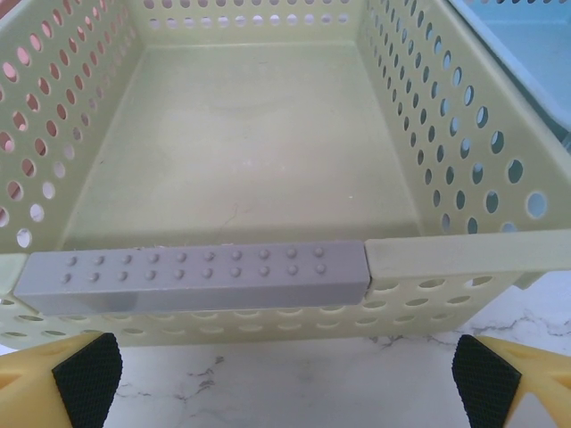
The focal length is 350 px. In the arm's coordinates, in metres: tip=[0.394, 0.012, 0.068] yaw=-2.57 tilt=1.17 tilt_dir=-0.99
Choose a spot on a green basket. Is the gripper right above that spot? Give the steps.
Green basket: at (241, 178)
Spot straight below the gripper: (289, 403)
Gap right in the picture ≈ -0.029 m
Gap up in the picture ≈ 0.120 m
Picture right, in the arm's axes = (cos(yaw), sin(yaw)) = (cos(-2.57), sin(-2.57)) = (-0.841, -0.541)
Picture up, in the arm's axes = (-sin(yaw), cos(yaw)) = (0.541, -0.841)
Move = gap right × picture right + gap up × picture up = -0.029 × (-0.841, -0.541) + 0.120 × (0.541, -0.841) = (0.089, -0.085) m
Target = tip + move = (0.394, 0.012) + (0.089, -0.085) = (0.483, -0.073) m
Distance to move = √(0.089² + (-0.085)²) = 0.123 m
Lined up (within 0.02 m)? 0.123 ≥ 0.02, so no
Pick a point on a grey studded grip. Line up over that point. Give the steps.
Grey studded grip: at (192, 272)
Spot straight below the gripper: (289, 403)
Gap right in the picture ≈ -0.024 m
Gap up in the picture ≈ 0.014 m
Picture right, in the arm's axes = (cos(yaw), sin(yaw)) = (cos(-2.57), sin(-2.57)) = (-0.841, -0.541)
Picture up, in the arm's axes = (-sin(yaw), cos(yaw)) = (0.541, -0.841)
Move = gap right × picture right + gap up × picture up = -0.024 × (-0.841, -0.541) + 0.014 × (0.541, -0.841) = (0.028, 0.001) m
Target = tip + move = (0.394, 0.012) + (0.028, 0.001) = (0.422, 0.013) m
Distance to move = √(0.028² + 0.001²) = 0.028 m
Lined up to begin with (within 0.02 m)? 0.028 ≥ 0.02, so no
